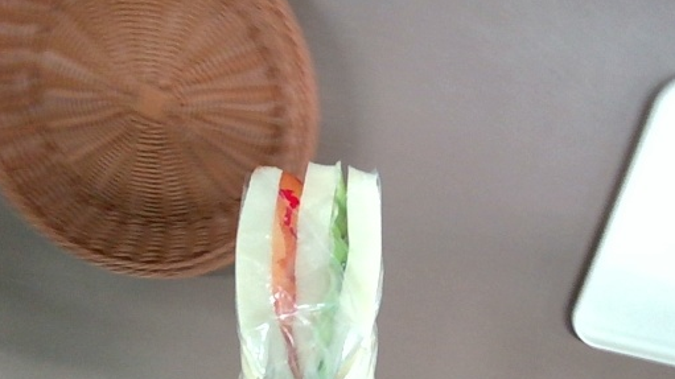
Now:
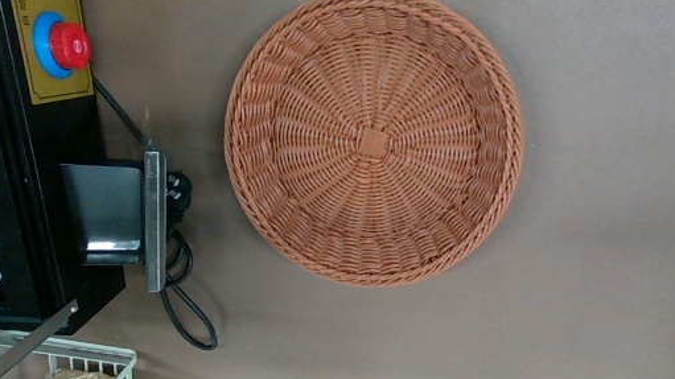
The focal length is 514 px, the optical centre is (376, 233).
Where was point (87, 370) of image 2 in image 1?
out of view
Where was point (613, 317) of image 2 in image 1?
[422, 364]
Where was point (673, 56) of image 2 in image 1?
[512, 71]
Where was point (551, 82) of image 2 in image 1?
[373, 73]
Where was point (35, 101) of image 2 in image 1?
out of view
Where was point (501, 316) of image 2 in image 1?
hidden
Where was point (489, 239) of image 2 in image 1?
hidden
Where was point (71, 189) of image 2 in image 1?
out of view
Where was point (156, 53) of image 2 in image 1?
out of view
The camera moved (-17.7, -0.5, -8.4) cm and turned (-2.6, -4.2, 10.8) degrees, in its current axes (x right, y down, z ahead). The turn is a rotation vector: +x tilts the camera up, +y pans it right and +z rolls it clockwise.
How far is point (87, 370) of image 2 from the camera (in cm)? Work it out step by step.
In image 1: out of view, so can't triangulate
Depth by eye: about 66.6 cm
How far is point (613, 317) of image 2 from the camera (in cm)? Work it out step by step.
In image 1: (422, 364)
Lens distortion: small
Corrected for the turn = (422, 364) rotated by (2.6, 4.2, -10.8) degrees = (481, 326)
Shift in x = 481 - 613 = -132 px
Pixels from centre = 481 - 376 = 105 px
Depth = (focal length * move right - pixels from centre * move ahead) / shift = (514 * (-17.7) - 105 * (-8.4)) / (-132) = (-9097.8 - (-882)) / (-132) = -8215.8 / (-132) = 62.2 cm
